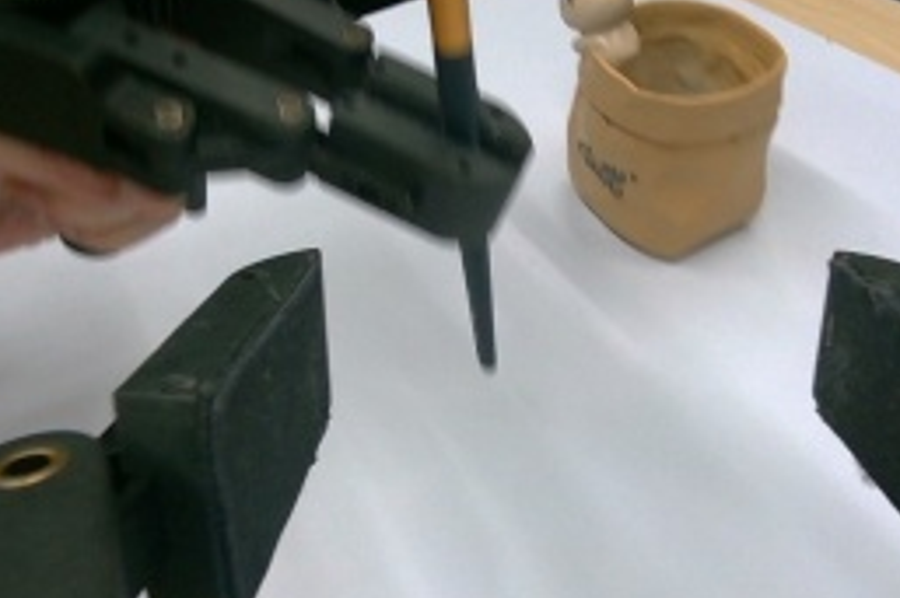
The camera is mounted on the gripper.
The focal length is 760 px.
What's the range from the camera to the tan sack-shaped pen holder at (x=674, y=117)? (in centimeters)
25.7
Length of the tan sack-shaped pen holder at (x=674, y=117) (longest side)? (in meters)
0.104
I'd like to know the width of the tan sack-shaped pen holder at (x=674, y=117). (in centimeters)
7.3
